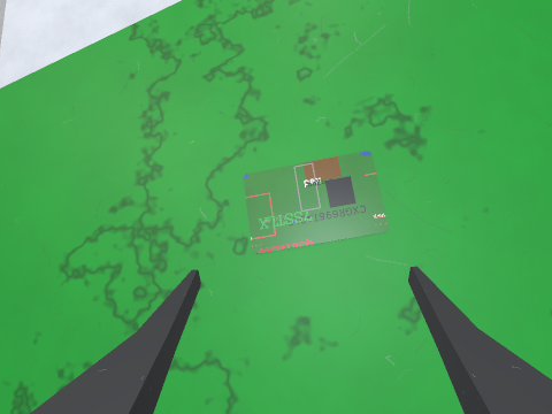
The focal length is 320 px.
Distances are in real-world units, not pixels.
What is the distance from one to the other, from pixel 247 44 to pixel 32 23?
19.4cm

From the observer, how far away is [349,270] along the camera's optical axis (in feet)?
0.618

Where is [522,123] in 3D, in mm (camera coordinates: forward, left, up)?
(188, -154, 52)

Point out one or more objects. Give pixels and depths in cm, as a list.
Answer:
- card [314, 202]: 20.1 cm

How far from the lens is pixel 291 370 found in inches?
7.20

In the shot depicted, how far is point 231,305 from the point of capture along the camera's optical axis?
0.648 ft

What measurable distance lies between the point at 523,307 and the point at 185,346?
0.197 meters

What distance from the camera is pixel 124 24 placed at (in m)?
0.262

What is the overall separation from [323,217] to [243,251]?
5.6 cm

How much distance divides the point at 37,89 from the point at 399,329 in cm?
31.9

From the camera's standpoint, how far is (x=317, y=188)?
0.663ft

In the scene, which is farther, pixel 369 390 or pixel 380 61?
pixel 380 61

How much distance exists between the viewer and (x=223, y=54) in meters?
0.238

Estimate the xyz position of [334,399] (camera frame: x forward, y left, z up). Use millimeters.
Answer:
(175, -33, -108)

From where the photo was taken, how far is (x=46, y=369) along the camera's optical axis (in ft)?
0.692

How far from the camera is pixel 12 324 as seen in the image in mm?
222
